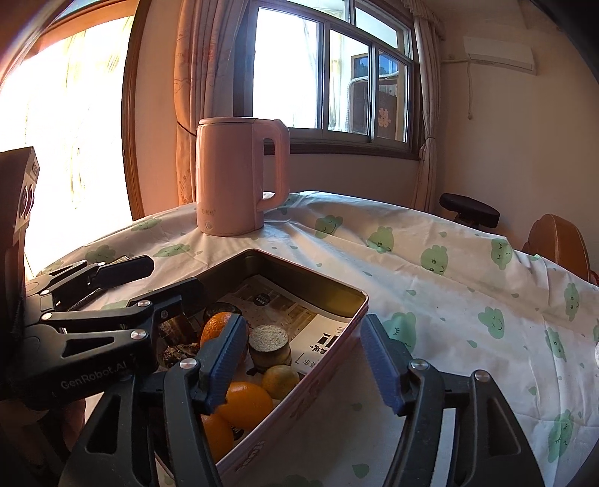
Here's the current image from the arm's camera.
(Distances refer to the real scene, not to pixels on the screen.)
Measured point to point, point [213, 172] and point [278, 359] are 324 mm apart.
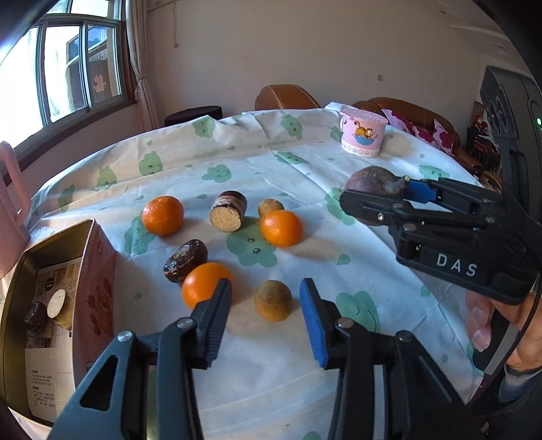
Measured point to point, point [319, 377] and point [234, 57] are 2579 mm apart.
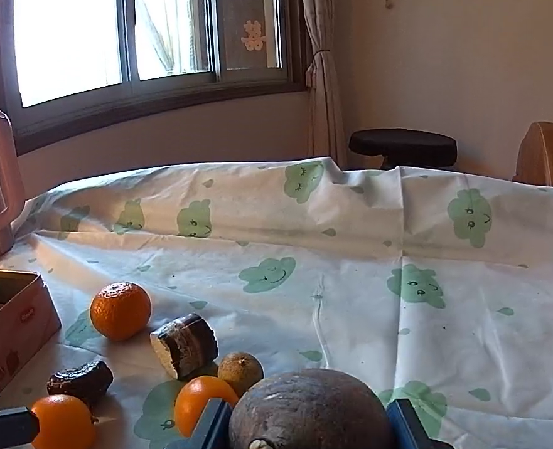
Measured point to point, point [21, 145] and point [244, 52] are 1347 mm apart.
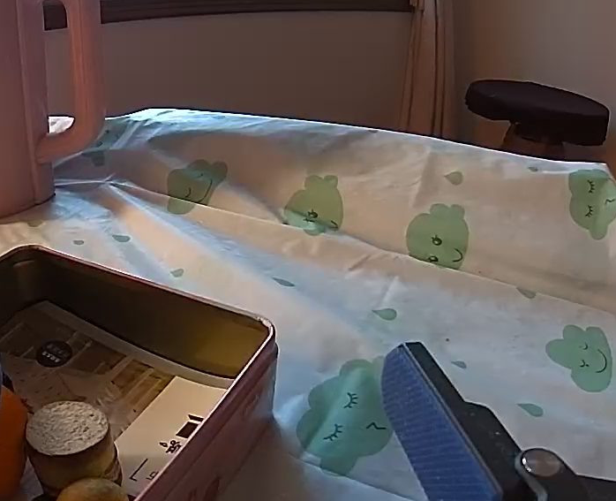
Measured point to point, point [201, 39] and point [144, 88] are 231 mm apart.
